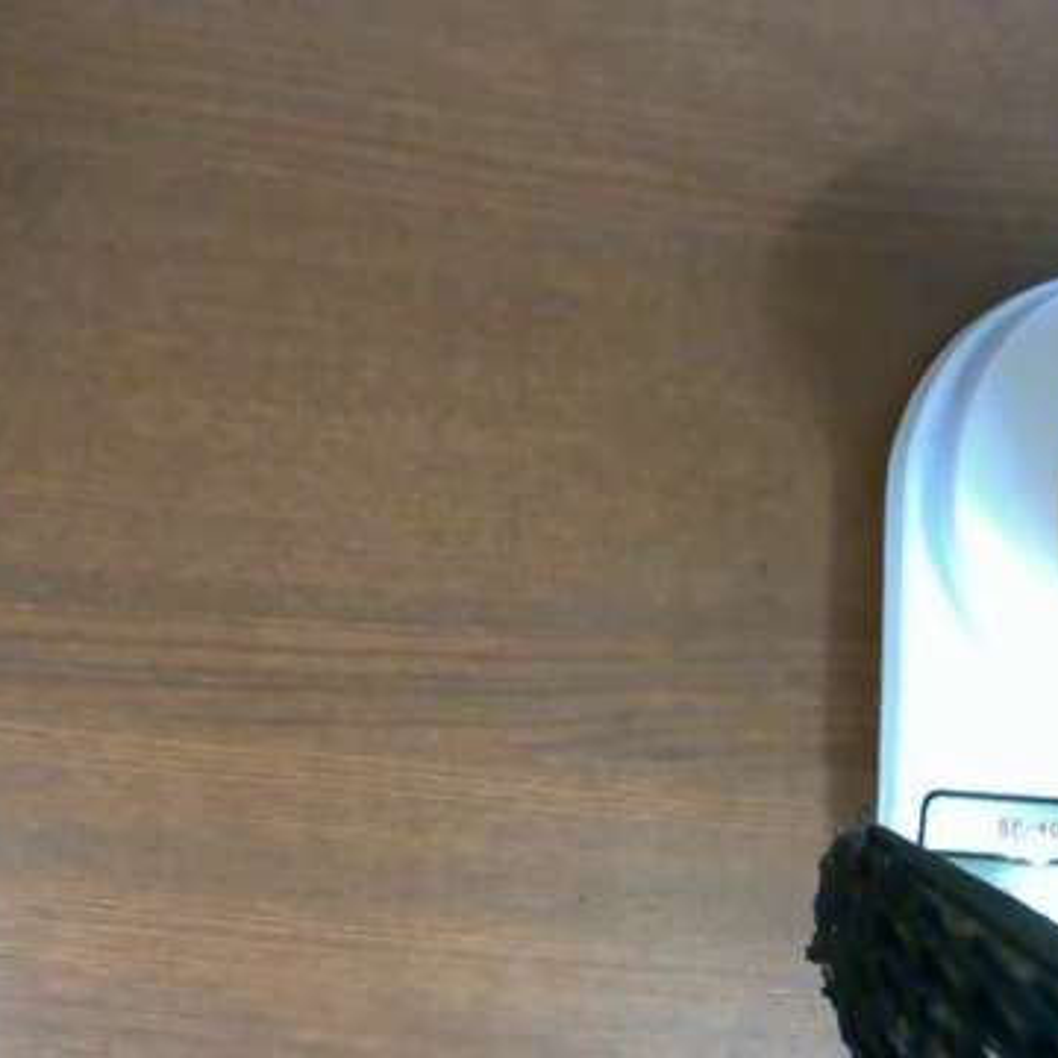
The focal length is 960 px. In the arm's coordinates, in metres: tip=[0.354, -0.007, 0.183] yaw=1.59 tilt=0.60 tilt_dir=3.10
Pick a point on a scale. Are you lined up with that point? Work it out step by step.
Scale: pixel (1009, 677)
Spot straight below the gripper: (361, 736)
Error right in the picture ≈ 0.186 m
Error up in the picture ≈ 0.019 m
Picture right, in the arm's axes = (cos(yaw), sin(yaw)) = (cos(1.59), sin(1.59)) = (-0.019, 1.000)
Picture up, in the arm's axes = (-sin(yaw), cos(yaw)) = (-1.000, -0.019)
Move = error right * picture right + error up * picture up = 0.186 * (-0.019, 1.000) + 0.019 * (-1.000, -0.019) = (-0.023, 0.186) m
New position = tip + move = (0.354, -0.007) + (-0.023, 0.186) = (0.331, 0.179) m
Distance to move = sqrt((-0.023)^2 + 0.186^2) = 0.187 m
Lined up (within 0.02 m)? 0.187 >= 0.02, so no
